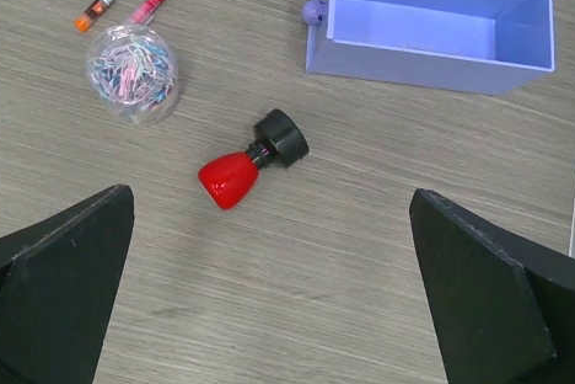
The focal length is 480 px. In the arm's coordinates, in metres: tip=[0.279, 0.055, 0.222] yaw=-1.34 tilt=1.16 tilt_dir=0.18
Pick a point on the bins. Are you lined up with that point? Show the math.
Bins: pixel (425, 68)
Going straight down, the gripper lands at: (238, 241)
Error right in the image ≈ 0.131 m
Error up in the image ≈ 0.123 m
Image right, in the arm's axes = (cos(yaw), sin(yaw)) = (cos(-1.34), sin(-1.34)) = (0.229, -0.973)
Image up, in the arm's axes = (-sin(yaw), cos(yaw)) = (0.973, 0.229)
Move = error right × image right + error up × image up = 0.131 × (0.229, -0.973) + 0.123 × (0.973, 0.229) = (0.150, -0.099) m
New position = tip + move = (0.279, 0.055) + (0.150, -0.099) = (0.429, -0.044) m
Length of the move = √(0.150² + (-0.099)²) = 0.180 m
Lined up (within 0.02 m)? 0.180 ≥ 0.02, so no
